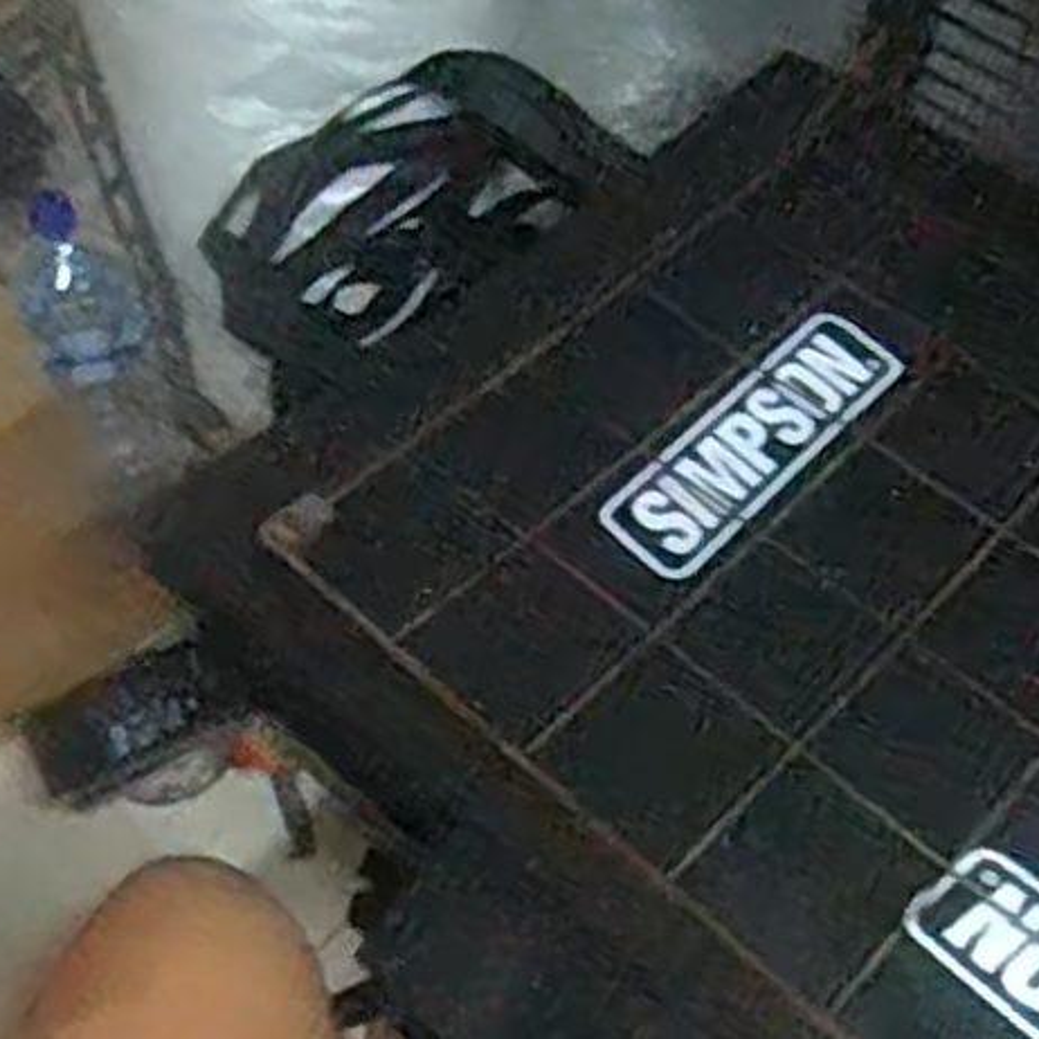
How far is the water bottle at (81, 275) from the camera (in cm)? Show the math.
Endpoints: (32, 192), (119, 375)
Physical span ≈ 14.5 cm
Span in pixels = √((119 − 32)² + (375 − 192)²) = 203 px
Focal length ≈ 1480 px
Distance from the camera = focal length × physical span ÷ span in pixels = 1480 × 14.5 ÷ 203 = 105.7 cm
